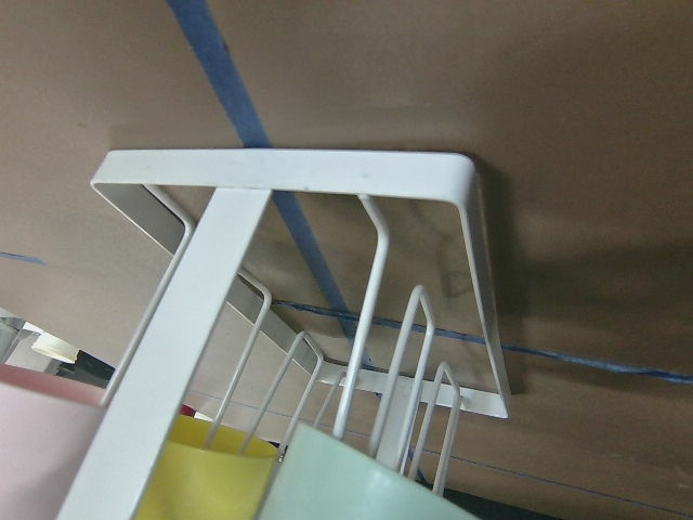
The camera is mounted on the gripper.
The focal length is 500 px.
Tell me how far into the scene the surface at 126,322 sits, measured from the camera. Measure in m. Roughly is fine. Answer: 0.41
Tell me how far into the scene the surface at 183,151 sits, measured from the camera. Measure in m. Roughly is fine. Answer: 0.16
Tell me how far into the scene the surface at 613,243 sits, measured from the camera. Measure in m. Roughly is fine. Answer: 0.15
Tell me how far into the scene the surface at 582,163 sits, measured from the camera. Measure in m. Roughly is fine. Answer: 0.12
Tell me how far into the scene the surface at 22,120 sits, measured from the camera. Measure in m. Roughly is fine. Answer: 0.18
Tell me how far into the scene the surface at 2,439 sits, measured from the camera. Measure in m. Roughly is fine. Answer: 0.13
